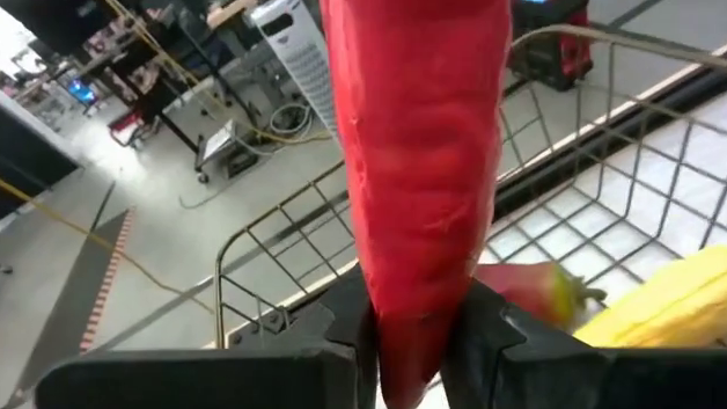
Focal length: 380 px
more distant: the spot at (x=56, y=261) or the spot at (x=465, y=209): the spot at (x=56, y=261)
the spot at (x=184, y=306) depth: 1.85 m
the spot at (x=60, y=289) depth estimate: 2.64 m
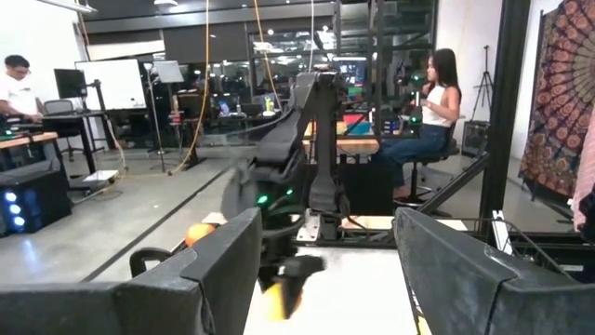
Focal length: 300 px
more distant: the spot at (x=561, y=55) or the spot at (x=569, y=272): the spot at (x=561, y=55)
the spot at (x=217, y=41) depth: 4.90 m
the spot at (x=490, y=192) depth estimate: 0.65 m
